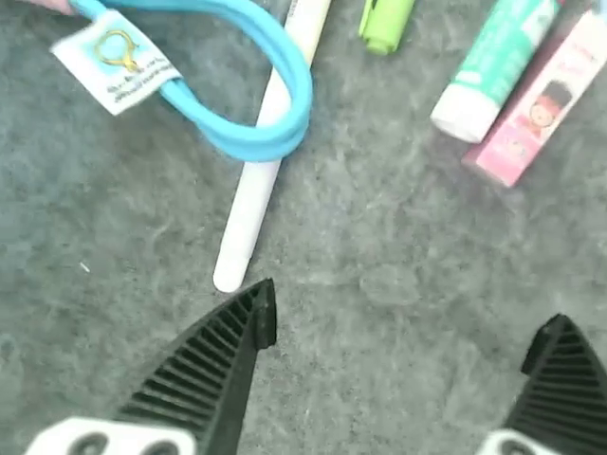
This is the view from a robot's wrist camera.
1. whats closer to the camera the white tag @ 119,62 or the white pen @ 249,205
a) the white pen
b) the white tag
b)
2. Figure out the depth difference between point 486,273 and the closer strap @ 299,93
a) 46 millimeters
b) 29 millimeters
b)
3. Let me know the depth of point 439,343.
a) 371 millimeters
b) 175 millimeters
c) 82 millimeters
d) 789 millimeters
b)
4. Point 214,377: less than 50 millimeters from camera?
a) Yes
b) No
b)
